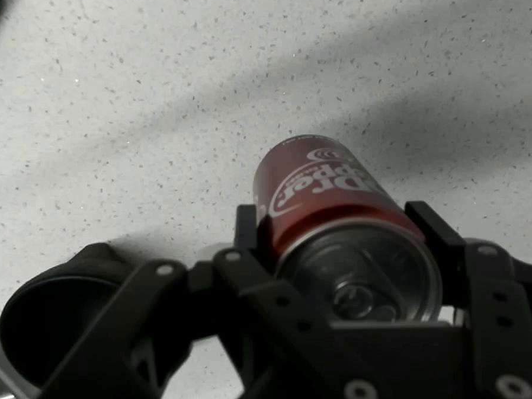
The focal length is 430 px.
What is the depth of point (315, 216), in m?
0.133
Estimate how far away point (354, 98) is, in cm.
29.3
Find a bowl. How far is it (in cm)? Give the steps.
Position in the image: (53, 322)
Edge pixels: (10, 362), (94, 255)
Size in pixels = sqrt((94 - 10)^2 + (362 - 255)^2) = 136 px
Physical size ≈ 9.0 cm
Depth = focal length * physical size / size in pixels = 430 * 9.0 / 136 = 28.5 cm
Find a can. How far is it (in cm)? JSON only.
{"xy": [323, 179], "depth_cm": 15.0}
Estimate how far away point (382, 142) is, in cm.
30.8
